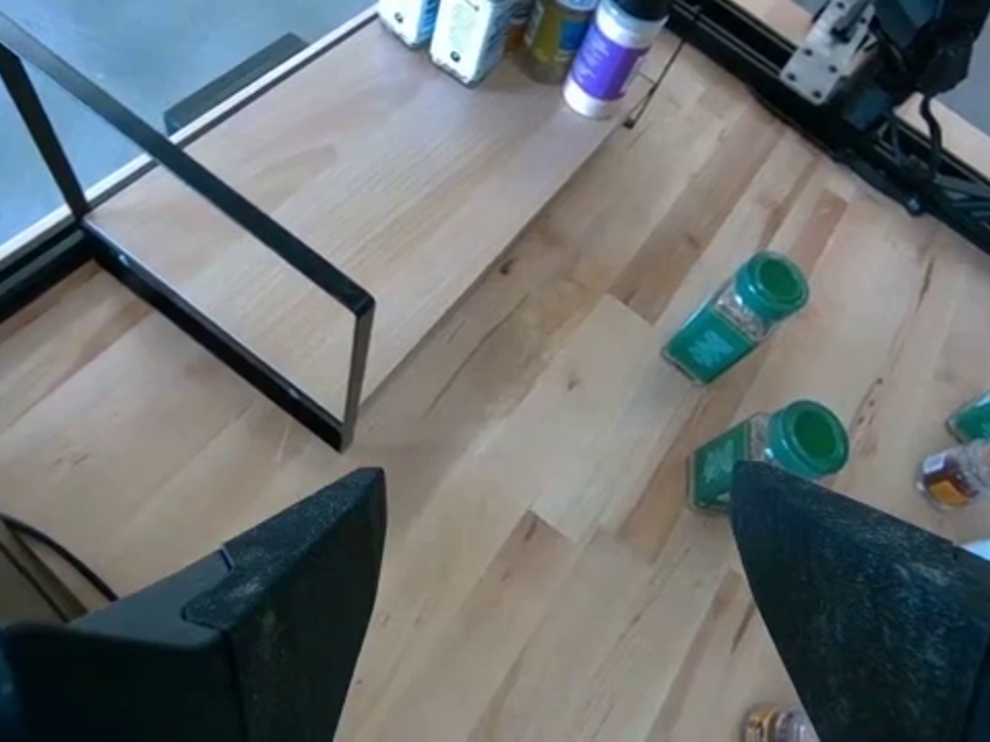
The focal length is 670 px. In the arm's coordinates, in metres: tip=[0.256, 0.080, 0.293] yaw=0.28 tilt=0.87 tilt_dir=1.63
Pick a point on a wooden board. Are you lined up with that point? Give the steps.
Wooden board: at (565, 627)
Going straight down, the gripper lands at: (376, 662)
Gap right in the image: about 0.110 m
Gap up in the image: about 0.021 m
Image right, in the arm's axes = (cos(yaw), sin(yaw)) = (cos(0.28), sin(0.28)) = (0.961, 0.276)
Image up, in the arm's axes = (-sin(yaw), cos(yaw)) = (-0.276, 0.961)
Move = gap right * image right + gap up * image up = 0.110 * (0.961, 0.276) + 0.021 * (-0.276, 0.961) = (0.100, 0.051) m
Target = tip + move = (0.256, 0.080) + (0.100, 0.051) = (0.356, 0.131) m
Distance to move = sqrt(0.100^2 + 0.051^2) = 0.112 m
Lined up (within 0.02 m)? 0.112 >= 0.02, so no
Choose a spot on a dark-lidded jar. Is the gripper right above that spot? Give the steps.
Dark-lidded jar: at (759, 298)
Going straight down, the gripper lands at: (376, 662)
Gap right in the image: about 0.208 m
Gap up in the image: about 0.201 m
Image right, in the arm's axes = (cos(yaw), sin(yaw)) = (cos(0.28), sin(0.28)) = (0.961, 0.276)
Image up, in the arm's axes = (-sin(yaw), cos(yaw)) = (-0.276, 0.961)
Move = gap right * image right + gap up * image up = 0.208 * (0.961, 0.276) + 0.201 * (-0.276, 0.961) = (0.144, 0.251) m
Target = tip + move = (0.256, 0.080) + (0.144, 0.251) = (0.400, 0.331) m
Distance to move = sqrt(0.144^2 + 0.251^2) = 0.289 m
Lined up (within 0.02 m)? 0.289 >= 0.02, so no
